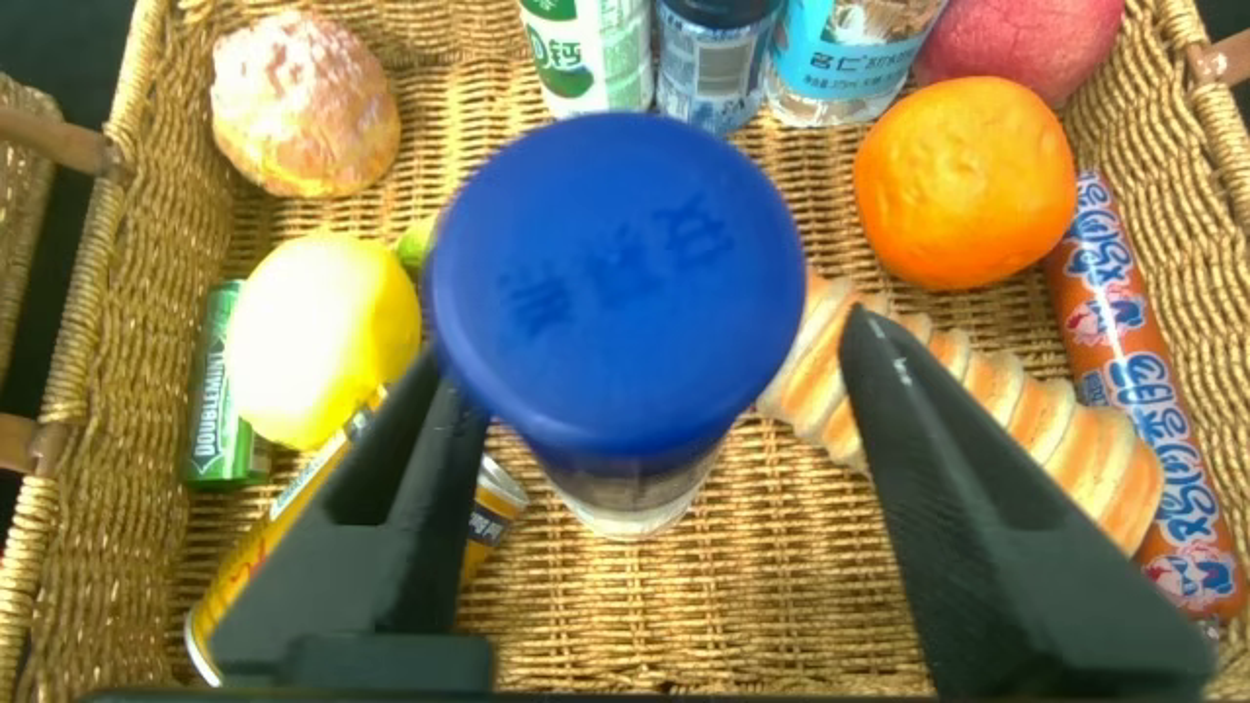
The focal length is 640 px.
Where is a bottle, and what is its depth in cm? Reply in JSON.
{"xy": [848, 41], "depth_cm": 23.2}
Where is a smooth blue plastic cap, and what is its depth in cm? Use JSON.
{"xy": [614, 274], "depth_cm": 7.2}
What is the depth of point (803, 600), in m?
0.232
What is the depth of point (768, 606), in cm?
23.2
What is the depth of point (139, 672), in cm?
22.1
